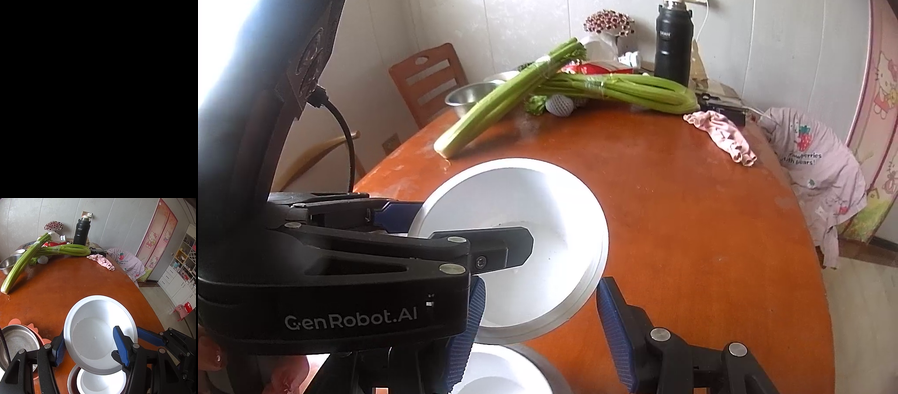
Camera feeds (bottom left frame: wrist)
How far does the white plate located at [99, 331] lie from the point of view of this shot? Close to 14.4 cm.
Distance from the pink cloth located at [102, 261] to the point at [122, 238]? The distance is about 94.9 cm.
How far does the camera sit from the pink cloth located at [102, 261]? Maybe 57.2 cm.
